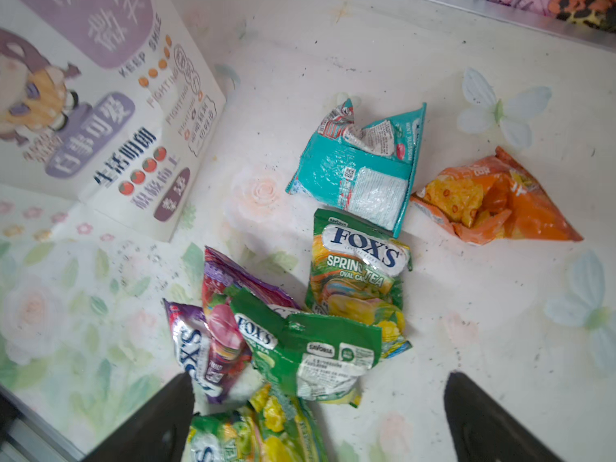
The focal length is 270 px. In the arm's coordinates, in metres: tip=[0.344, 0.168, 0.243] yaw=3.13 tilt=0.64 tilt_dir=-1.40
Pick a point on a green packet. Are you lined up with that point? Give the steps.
Green packet: pixel (312, 353)
Going straight down, the gripper lands at: (339, 325)
Error right in the picture ~ -0.020 m
Error up in the picture ~ -0.016 m
Picture right, in the arm's axes = (cos(yaw), sin(yaw)) = (cos(3.13), sin(3.13)) = (-1.000, 0.012)
Picture up, in the arm's axes = (-sin(yaw), cos(yaw)) = (-0.012, -1.000)
Move = error right * picture right + error up * picture up = -0.020 * (-1.000, 0.012) + (-0.016) * (-0.012, -1.000) = (0.020, 0.016) m
New position = tip + move = (0.344, 0.168) + (0.020, 0.016) = (0.364, 0.184) m
Length of the move = sqrt(0.020**2 + 0.016**2) = 0.026 m
Lined up (within 0.02 m)? 0.026 >= 0.02, so no
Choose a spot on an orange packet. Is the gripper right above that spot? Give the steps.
Orange packet: pixel (485, 199)
Going straight down, the gripper lands at: (339, 325)
Error right in the picture ~ 0.137 m
Error up in the picture ~ 0.104 m
Picture right, in the arm's axes = (cos(yaw), sin(yaw)) = (cos(3.13), sin(3.13)) = (-1.000, 0.012)
Picture up, in the arm's axes = (-sin(yaw), cos(yaw)) = (-0.012, -1.000)
Move = error right * picture right + error up * picture up = 0.137 * (-1.000, 0.012) + 0.104 * (-0.012, -1.000) = (-0.138, -0.102) m
New position = tip + move = (0.344, 0.168) + (-0.138, -0.102) = (0.206, 0.066) m
Length of the move = sqrt((-0.138)**2 + (-0.102)**2) = 0.172 m
Lined up (within 0.02 m)? 0.172 >= 0.02, so no
